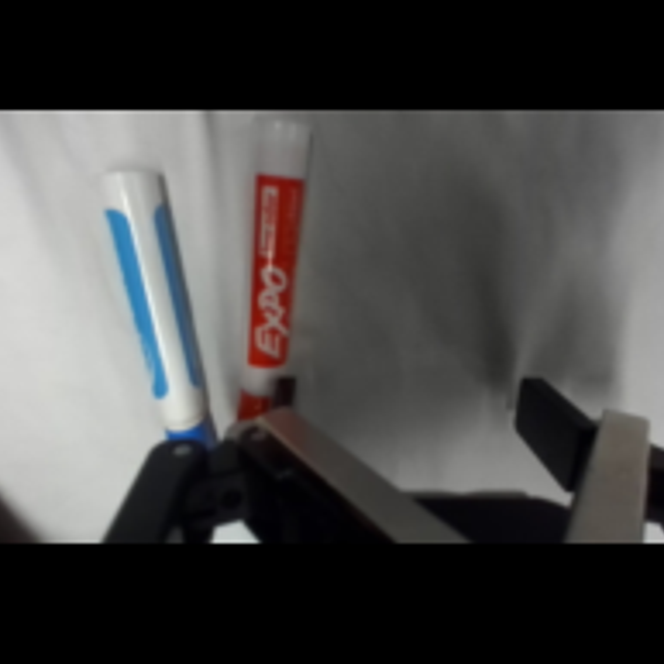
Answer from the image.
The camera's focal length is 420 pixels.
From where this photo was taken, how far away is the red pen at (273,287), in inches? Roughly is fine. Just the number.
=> 6
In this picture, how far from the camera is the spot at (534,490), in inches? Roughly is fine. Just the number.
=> 7
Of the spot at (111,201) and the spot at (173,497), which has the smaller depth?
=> spot at (173,497)
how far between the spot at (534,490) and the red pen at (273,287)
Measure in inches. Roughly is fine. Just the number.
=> 6
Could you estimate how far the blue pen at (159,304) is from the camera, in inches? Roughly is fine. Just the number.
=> 6
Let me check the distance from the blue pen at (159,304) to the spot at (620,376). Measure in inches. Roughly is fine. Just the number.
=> 7
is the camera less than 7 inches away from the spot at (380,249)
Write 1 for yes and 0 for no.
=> 1
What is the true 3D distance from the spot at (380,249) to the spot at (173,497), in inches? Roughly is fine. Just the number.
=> 4
